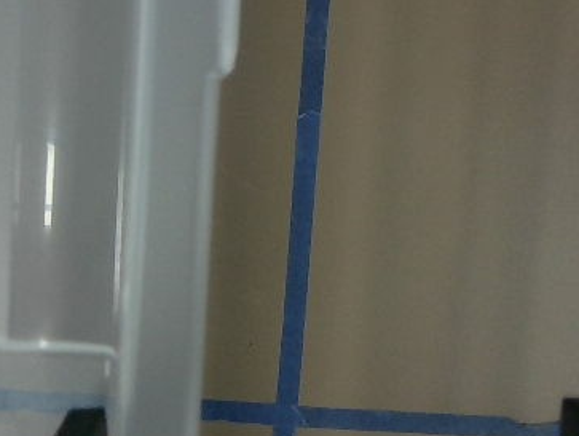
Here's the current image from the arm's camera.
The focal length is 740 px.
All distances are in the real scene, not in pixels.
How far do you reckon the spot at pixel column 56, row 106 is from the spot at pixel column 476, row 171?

Close to 7.3 inches.

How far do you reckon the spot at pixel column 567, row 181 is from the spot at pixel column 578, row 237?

Close to 1.0 inches.

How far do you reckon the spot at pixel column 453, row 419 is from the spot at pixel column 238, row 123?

Close to 6.6 inches.

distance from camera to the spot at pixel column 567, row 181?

13.0 inches, roughly.

